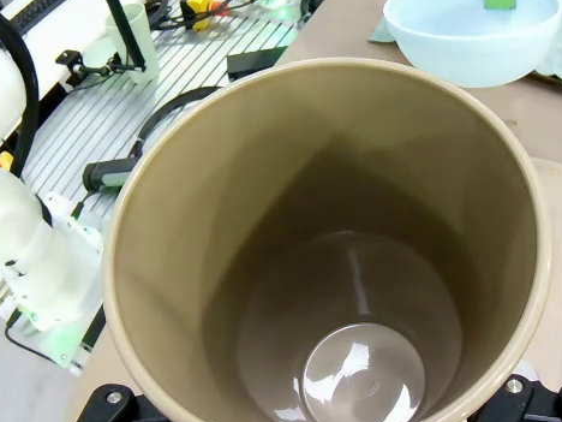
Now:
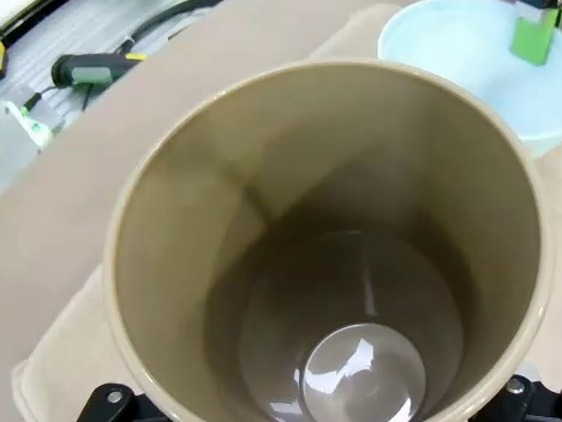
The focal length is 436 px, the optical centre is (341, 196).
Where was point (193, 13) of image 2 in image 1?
[186, 107]
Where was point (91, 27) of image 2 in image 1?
[94, 130]
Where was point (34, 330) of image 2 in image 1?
hidden
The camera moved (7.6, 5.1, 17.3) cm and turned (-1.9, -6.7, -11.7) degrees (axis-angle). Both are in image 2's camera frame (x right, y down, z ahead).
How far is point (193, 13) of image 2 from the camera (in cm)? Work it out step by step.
In image 1: (186, 107)
Lens distortion: too large to triangulate
Depth by eye ≈ 63.4 cm
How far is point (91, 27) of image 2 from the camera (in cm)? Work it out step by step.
In image 1: (94, 130)
Lens distortion: too large to triangulate
Depth by eye ≈ 63.6 cm
